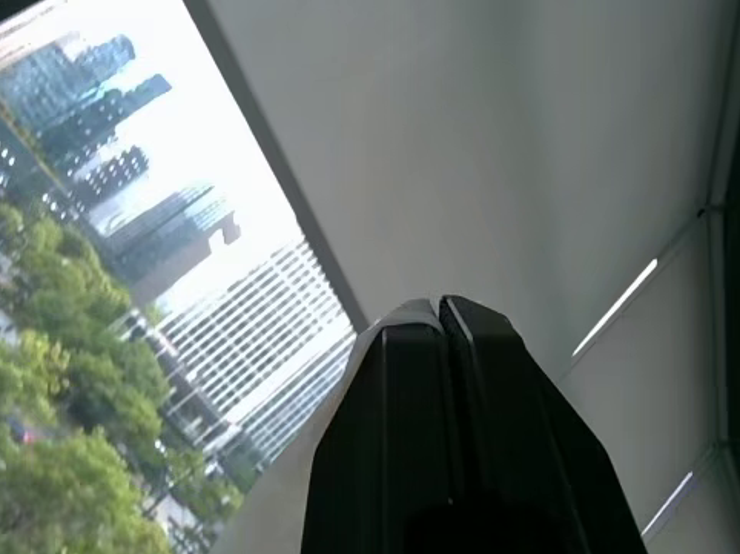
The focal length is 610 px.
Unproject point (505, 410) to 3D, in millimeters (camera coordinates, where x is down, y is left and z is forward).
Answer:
(15, -15, 69)

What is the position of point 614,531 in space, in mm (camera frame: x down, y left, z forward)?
(26, -24, 60)

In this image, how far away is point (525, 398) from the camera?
0.231ft

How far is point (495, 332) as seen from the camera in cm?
8.1

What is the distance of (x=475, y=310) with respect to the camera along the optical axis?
0.290ft

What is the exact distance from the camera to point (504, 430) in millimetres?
67

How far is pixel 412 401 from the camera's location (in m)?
0.071

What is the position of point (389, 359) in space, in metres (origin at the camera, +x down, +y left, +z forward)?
(0.011, -0.002, 0.077)

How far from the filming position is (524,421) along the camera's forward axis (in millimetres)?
68

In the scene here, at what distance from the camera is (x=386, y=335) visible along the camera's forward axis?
8.3cm

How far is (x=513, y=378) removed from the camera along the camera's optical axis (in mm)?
73

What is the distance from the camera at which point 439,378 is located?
7.5 cm
